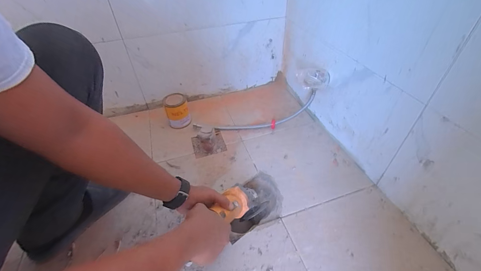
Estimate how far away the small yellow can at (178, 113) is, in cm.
83.9
